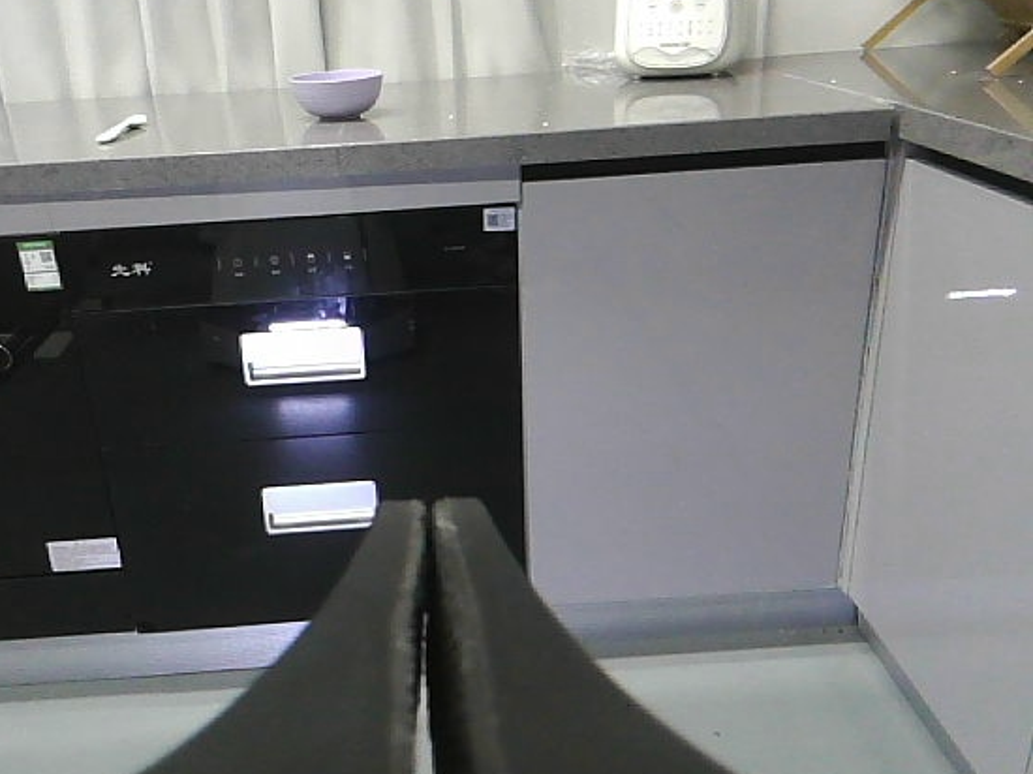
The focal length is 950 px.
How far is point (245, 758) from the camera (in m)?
0.066
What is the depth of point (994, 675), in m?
1.040
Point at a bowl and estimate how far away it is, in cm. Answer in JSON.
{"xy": [342, 92], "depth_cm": 127.4}
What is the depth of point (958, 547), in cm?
109.3
